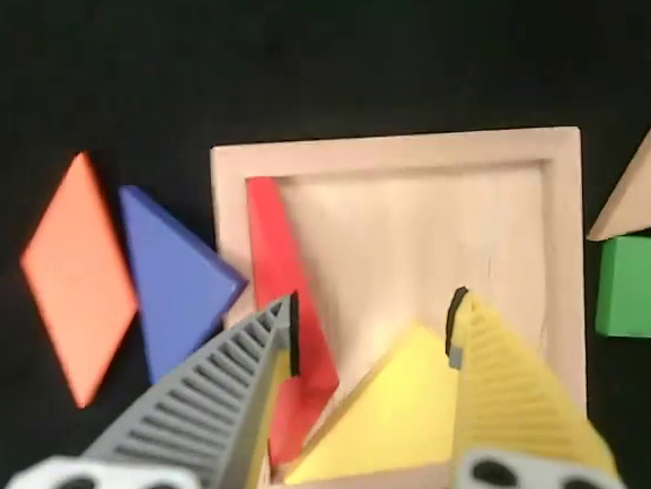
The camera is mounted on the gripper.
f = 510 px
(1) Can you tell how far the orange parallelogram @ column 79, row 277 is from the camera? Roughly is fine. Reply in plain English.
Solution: Its depth is about 0.16 m.
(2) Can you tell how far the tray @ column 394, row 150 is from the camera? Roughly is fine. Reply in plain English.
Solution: Its depth is about 0.17 m.
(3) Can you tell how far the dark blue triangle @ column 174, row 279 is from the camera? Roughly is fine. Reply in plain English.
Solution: Its depth is about 0.15 m.
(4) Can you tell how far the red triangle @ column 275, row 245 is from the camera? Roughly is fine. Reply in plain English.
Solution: Its depth is about 0.16 m.
